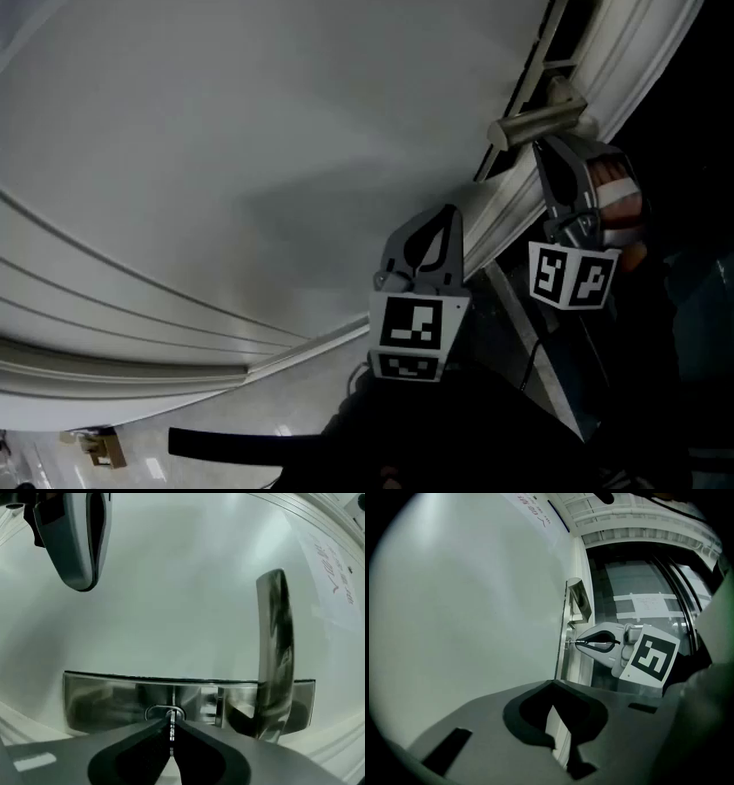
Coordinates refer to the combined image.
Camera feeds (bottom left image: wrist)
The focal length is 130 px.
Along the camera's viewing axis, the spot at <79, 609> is 14 centimetres out.
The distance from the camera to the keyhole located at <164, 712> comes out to 12 centimetres.
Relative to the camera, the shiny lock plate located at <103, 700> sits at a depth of 12 centimetres.
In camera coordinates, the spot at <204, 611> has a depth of 15 centimetres.
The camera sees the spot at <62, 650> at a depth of 13 centimetres.
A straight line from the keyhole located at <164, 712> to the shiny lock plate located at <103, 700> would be 7 centimetres long.
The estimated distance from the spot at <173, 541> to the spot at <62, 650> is 21 centimetres.
